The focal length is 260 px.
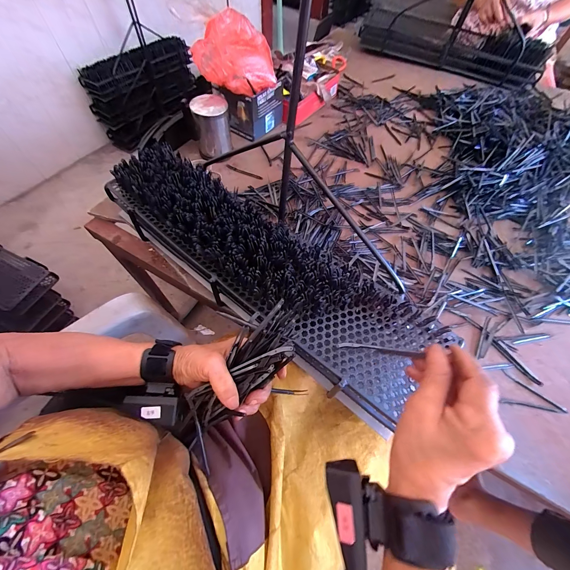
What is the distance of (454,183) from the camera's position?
2.032ft

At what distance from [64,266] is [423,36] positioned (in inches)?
60.66

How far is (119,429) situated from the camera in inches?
10.48

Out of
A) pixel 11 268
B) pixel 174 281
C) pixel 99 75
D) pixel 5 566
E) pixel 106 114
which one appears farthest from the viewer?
pixel 106 114

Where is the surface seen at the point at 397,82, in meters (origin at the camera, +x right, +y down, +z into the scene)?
(0.373, -0.670, 0.872)

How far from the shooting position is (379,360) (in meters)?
0.322

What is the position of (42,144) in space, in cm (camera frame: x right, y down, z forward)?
(-111.1, -64.2, 120.8)

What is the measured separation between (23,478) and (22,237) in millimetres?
1326

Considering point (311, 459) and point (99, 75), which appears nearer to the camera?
point (311, 459)

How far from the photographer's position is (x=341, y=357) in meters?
0.323

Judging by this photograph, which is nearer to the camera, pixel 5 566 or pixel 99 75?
pixel 5 566

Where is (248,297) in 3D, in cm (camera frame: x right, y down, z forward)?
(-5.1, 1.8, 36.8)

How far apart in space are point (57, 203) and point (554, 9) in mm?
2086

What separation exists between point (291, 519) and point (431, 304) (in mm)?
386

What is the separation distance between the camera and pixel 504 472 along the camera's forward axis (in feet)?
1.160

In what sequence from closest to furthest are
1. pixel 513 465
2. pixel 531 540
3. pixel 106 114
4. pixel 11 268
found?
pixel 513 465 < pixel 531 540 < pixel 11 268 < pixel 106 114

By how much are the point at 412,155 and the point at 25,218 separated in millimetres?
1541

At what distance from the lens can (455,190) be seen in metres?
0.617

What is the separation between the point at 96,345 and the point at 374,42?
1222 millimetres

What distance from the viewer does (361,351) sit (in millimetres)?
328

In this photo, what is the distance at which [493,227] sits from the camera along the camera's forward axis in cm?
59.1

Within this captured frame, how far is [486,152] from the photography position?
0.671m

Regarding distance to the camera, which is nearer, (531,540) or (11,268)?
(531,540)
